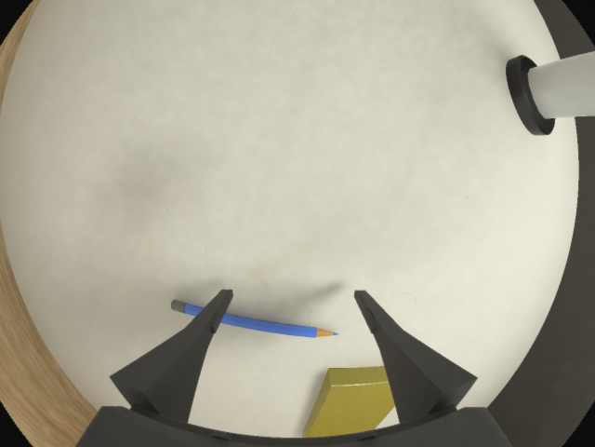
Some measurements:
Operator: Taking depth into account, what's the distance between the box at <350, 402> and the spot at pixel <410, 101>? Roughly is fine.
Robot: 26 cm
Operator: How far away does the box at <350, 402> sit from the point where this was shot? Roughly is fine.
Robot: 15 cm
Operator: Estimate depth: the pencil at <256, 322>. Roughly is fine.
Robot: 15 cm
Operator: am i right that the spot at pixel <67, 231> is further from camera than the spot at pixel <410, 101>
Write 1 for yes and 0 for no.
Robot: 1
Operator: Please report the distance between the lens and the spot at pixel <71, 264>. Roughly is fine.
Robot: 15 cm
Operator: Checking: how far is the spot at pixel <523, 155> from my camera right now? Roughly is fine.
Robot: 12 cm
